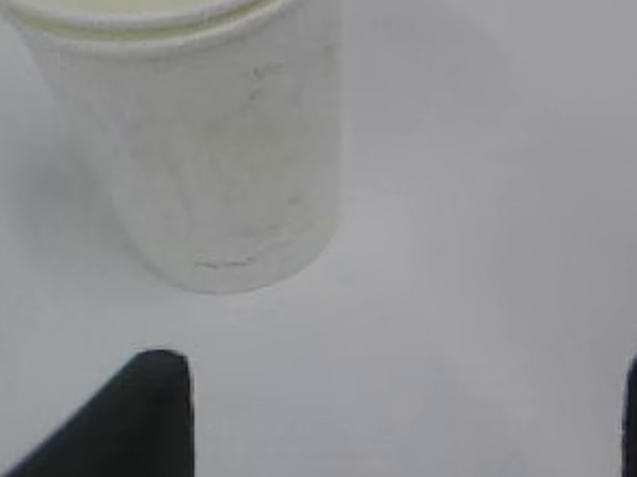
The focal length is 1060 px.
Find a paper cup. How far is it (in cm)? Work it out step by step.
Location: (184, 100)
Edge pixels: (33, 56), (339, 64)
Span in the image = √((339 − 33)² + (64 − 56)²) = 306 px
True span ≈ 6.4 cm
Depth = focal length × true span / span in the image = 1060 × 6.4 / 306 = 22.2 cm
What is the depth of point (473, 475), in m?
0.22
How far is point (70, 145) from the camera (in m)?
0.30
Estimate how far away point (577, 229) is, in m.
0.26
